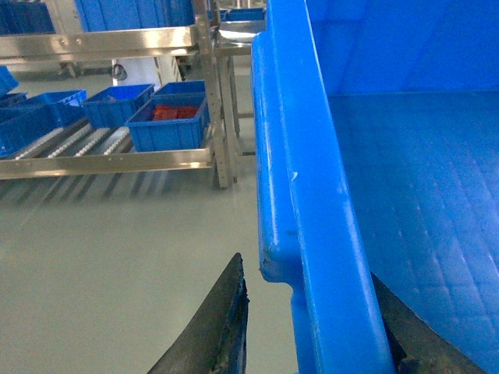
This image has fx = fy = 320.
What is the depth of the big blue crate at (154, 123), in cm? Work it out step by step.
Physical size ≈ 37.2 cm
Edges: (126, 125), (207, 120)
Apparent size = √((207 − 126)² + (125 − 120)²) = 81 px
Depth = focal length × physical size / apparent size = 320 × 37.2 / 81 = 147.0 cm
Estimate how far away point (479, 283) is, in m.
0.226
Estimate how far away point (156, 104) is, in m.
1.780
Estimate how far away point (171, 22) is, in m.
1.211
